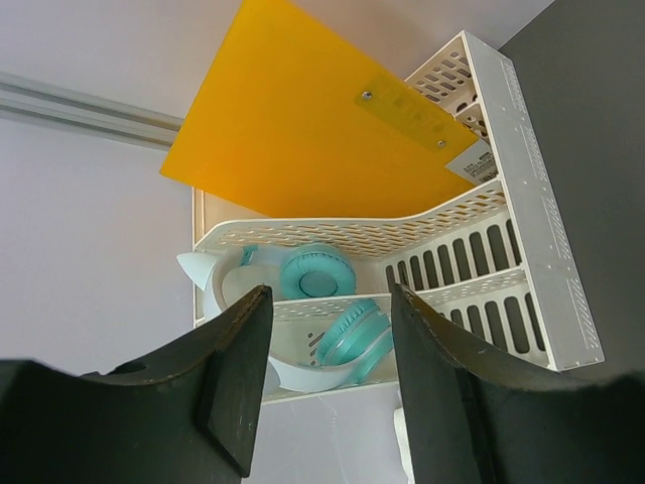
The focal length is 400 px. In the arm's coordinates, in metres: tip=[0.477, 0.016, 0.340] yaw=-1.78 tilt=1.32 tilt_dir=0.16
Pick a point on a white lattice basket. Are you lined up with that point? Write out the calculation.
White lattice basket: at (485, 256)
Going straight down, the gripper lands at: (638, 321)
Offset right in the picture ≈ -0.130 m
Offset up in the picture ≈ 0.078 m
Picture right, in the arm's axes = (cos(yaw), sin(yaw)) = (cos(-1.78), sin(-1.78)) = (-0.208, -0.978)
Picture up, in the arm's axes = (-sin(yaw), cos(yaw)) = (0.978, -0.208)
Move = offset right · picture right + offset up · picture up = -0.130 · (-0.208, -0.978) + 0.078 · (0.978, -0.208) = (0.103, 0.111) m
Target = tip + move = (0.477, 0.016) + (0.103, 0.111) = (0.580, 0.127) m
Length of the move = √(0.103² + 0.111²) = 0.151 m
Lined up (within 0.02 m)? 0.151 ≥ 0.02, so no
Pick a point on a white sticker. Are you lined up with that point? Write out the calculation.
White sticker: at (474, 165)
Going straight down, the gripper lands at: (638, 321)
Offset right in the picture ≈ -0.081 m
Offset up in the picture ≈ 0.147 m
Picture right, in the arm's axes = (cos(yaw), sin(yaw)) = (cos(-1.78), sin(-1.78)) = (-0.208, -0.978)
Picture up, in the arm's axes = (-sin(yaw), cos(yaw)) = (0.978, -0.208)
Move = offset right · picture right + offset up · picture up = -0.081 · (-0.208, -0.978) + 0.147 · (0.978, -0.208) = (0.161, 0.049) m
Target = tip + move = (0.477, 0.016) + (0.161, 0.049) = (0.638, 0.065) m
Length of the move = √(0.161² + 0.049²) = 0.168 m
Lined up (within 0.02 m)? 0.168 ≥ 0.02, so no
